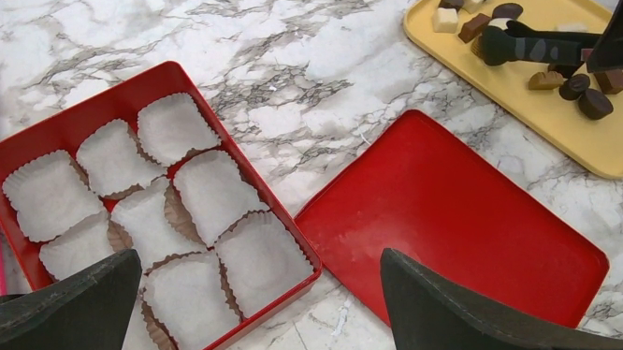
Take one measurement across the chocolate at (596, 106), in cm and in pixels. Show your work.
Physical size ≈ 3.4 cm
Endpoints: (583, 93), (605, 115)
Size in pixels = √((605 - 583)² + (115 - 93)²) = 31 px
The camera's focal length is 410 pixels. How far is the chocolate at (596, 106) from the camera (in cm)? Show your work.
Depth = focal length × physical size / size in pixels = 410 × 3.4 / 31 = 45.0 cm
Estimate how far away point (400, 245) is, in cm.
38.9
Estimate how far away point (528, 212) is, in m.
0.407
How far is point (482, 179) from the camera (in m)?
0.419
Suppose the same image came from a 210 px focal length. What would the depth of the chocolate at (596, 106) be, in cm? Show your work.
Depth = focal length × physical size / size in pixels = 210 × 3.4 / 31 = 23.0 cm
